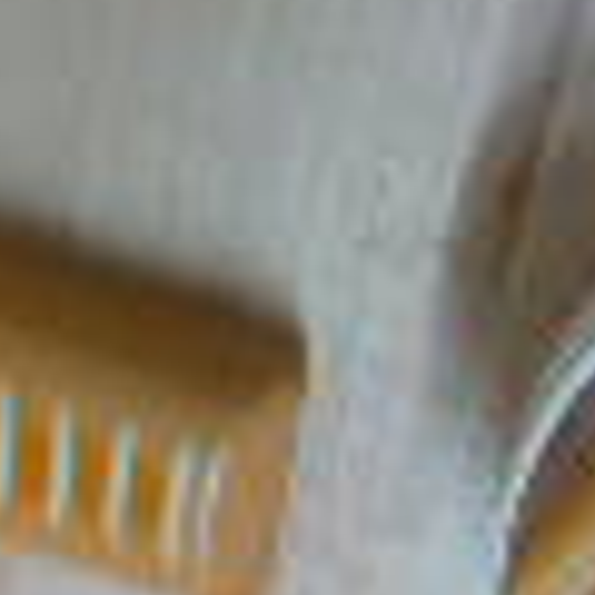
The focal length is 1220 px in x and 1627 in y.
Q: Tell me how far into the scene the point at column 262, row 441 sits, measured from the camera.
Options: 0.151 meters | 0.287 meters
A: 0.287 meters
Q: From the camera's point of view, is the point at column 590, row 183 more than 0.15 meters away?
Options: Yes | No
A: Yes
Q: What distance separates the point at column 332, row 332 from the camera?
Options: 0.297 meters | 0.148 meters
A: 0.297 meters
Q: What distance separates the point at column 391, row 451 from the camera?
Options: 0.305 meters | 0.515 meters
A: 0.305 meters
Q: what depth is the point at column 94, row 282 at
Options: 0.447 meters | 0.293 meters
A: 0.293 meters
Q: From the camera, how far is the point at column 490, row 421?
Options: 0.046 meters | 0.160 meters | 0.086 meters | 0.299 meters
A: 0.299 meters
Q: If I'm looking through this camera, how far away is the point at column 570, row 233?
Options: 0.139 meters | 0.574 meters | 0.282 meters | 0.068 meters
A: 0.282 meters
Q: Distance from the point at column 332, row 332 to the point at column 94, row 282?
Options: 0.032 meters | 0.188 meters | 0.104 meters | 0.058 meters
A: 0.058 meters
